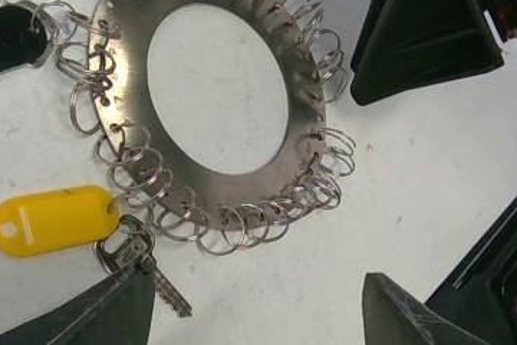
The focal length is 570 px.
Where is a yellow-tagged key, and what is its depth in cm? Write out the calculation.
Pixel: (39, 223)
Edge pixels: (49, 191), (59, 248)
Size in pixels = sqrt((59 - 49)^2 + (248 - 191)^2) = 58 px
True size: about 2.1 cm
Distance = focal length * true size / size in pixels = 570 * 2.1 / 58 = 20.6 cm
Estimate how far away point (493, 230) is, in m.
0.436
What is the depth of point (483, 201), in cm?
43.1
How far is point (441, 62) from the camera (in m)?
0.285
